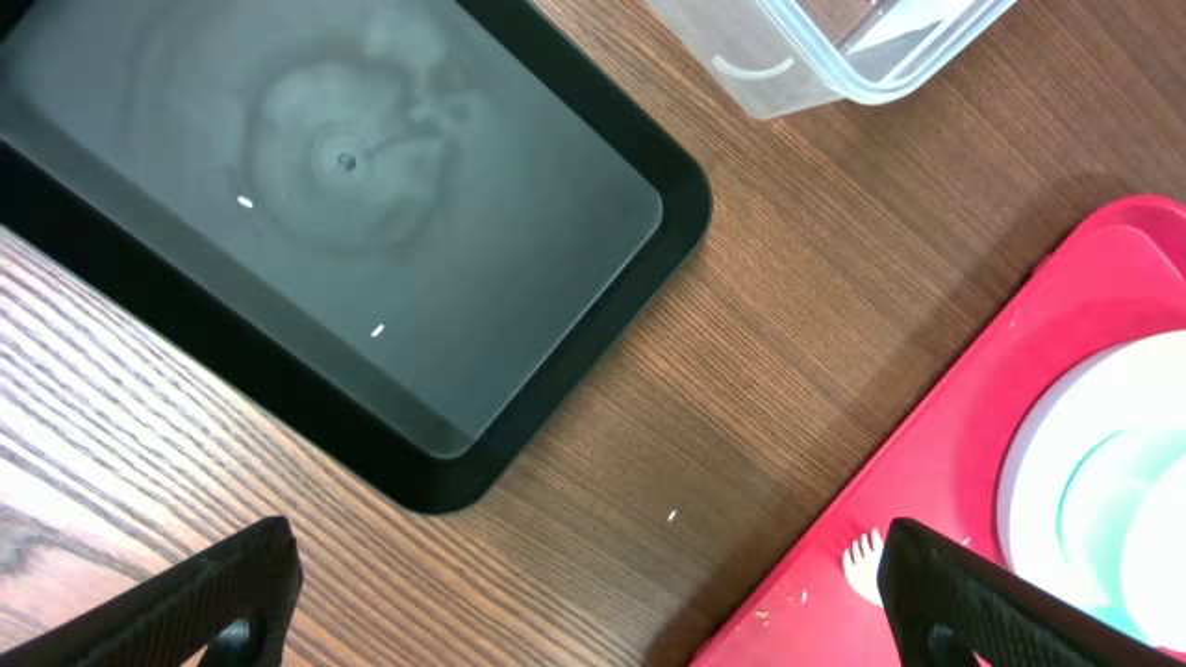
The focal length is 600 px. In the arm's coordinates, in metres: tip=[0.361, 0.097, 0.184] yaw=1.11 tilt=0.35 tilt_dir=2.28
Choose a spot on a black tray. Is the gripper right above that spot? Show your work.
Black tray: at (434, 484)
Spot straight below the gripper: (534, 351)
Error right in the image: about -0.047 m
Error up in the image: about -0.060 m
Image right, in the arm's axes = (cos(yaw), sin(yaw)) = (cos(1.11), sin(1.11)) = (0.445, 0.896)
Image up, in the arm's axes = (-sin(yaw), cos(yaw)) = (-0.896, 0.445)
Move = error right * image right + error up * image up = -0.047 * (0.445, 0.896) + (-0.060) * (-0.896, 0.445) = (0.033, -0.069) m
Goal = tip + move = (0.361, 0.097) + (0.033, -0.069) = (0.394, 0.028) m
Length of the move = sqrt(0.033^2 + (-0.069)^2) = 0.076 m
Lined up (within 0.02 m)? 0.076 >= 0.02, so no
